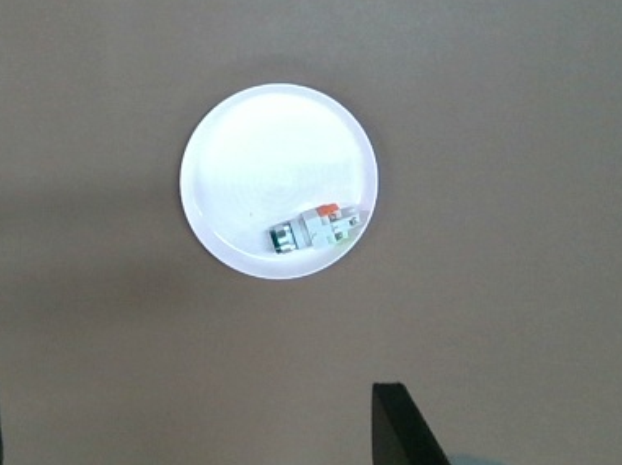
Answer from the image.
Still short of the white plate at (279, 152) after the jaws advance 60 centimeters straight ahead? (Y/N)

N

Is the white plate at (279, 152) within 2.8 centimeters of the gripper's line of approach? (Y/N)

N

